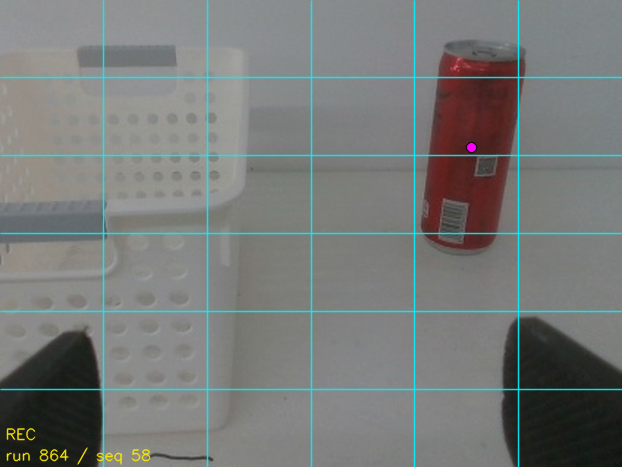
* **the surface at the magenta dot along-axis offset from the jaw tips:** 32.4 cm
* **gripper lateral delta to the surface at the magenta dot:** Right: 12.4 cm
